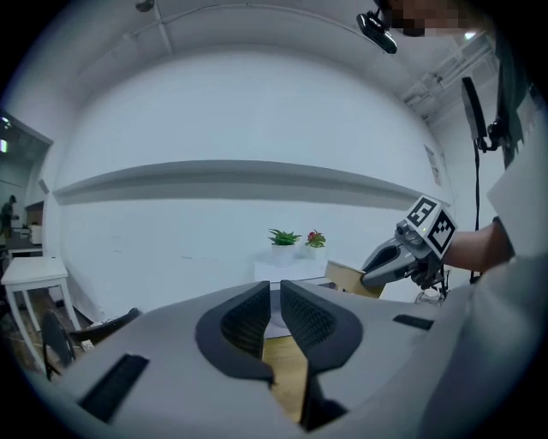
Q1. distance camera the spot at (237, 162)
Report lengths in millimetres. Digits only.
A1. 597

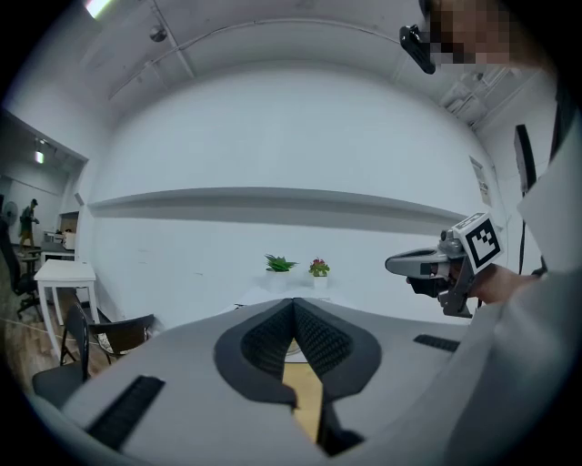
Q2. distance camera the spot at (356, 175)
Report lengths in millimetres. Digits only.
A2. 658

